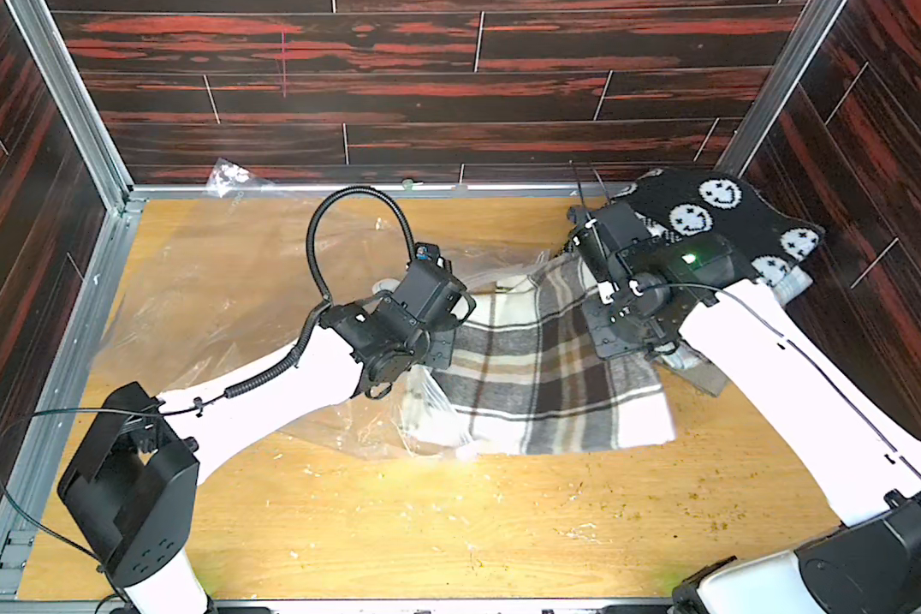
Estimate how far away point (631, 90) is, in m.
1.073
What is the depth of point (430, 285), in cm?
63.5
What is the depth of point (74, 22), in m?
0.977
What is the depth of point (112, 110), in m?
1.116
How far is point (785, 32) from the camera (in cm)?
99.3
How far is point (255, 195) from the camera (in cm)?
121.8
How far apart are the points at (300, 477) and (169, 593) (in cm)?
31.6
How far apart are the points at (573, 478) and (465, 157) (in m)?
0.611
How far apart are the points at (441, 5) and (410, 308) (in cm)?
52.8
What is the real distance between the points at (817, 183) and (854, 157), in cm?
8.0
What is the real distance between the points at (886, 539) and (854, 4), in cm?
82.2
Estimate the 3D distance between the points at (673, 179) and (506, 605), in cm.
72.7
